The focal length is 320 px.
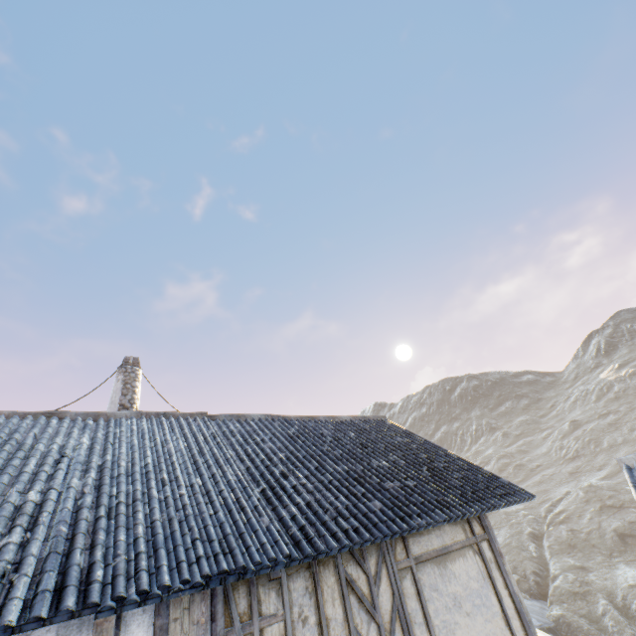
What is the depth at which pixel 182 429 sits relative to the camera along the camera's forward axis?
661 cm

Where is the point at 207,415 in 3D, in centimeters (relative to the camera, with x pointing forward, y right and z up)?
(761, -265, -234)

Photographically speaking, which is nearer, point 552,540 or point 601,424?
point 552,540

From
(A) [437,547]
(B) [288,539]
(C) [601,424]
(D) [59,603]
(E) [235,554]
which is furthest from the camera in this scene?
(C) [601,424]

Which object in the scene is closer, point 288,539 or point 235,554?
point 235,554

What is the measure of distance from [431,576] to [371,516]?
163cm

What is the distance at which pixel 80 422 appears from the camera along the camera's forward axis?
6160mm

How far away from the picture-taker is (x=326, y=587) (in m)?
4.28

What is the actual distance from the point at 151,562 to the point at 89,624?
68 cm

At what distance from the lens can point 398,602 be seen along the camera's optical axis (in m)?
4.62

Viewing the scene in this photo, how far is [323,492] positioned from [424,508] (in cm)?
173

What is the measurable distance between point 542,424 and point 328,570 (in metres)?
82.5

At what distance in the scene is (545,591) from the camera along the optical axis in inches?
1021

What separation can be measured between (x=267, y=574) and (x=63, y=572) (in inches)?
87.1

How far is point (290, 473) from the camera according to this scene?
576 centimetres

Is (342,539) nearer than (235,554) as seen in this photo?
No

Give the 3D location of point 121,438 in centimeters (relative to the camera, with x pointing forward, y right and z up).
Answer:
(570, -352, -217)

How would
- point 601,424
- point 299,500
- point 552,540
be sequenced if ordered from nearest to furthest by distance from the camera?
point 299,500 → point 552,540 → point 601,424

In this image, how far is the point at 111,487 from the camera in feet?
14.2

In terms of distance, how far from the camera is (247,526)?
160 inches

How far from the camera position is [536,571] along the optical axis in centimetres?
2769

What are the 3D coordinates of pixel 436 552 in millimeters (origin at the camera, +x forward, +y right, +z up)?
(5434, 2029, -3999)

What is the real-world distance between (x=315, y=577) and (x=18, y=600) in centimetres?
314
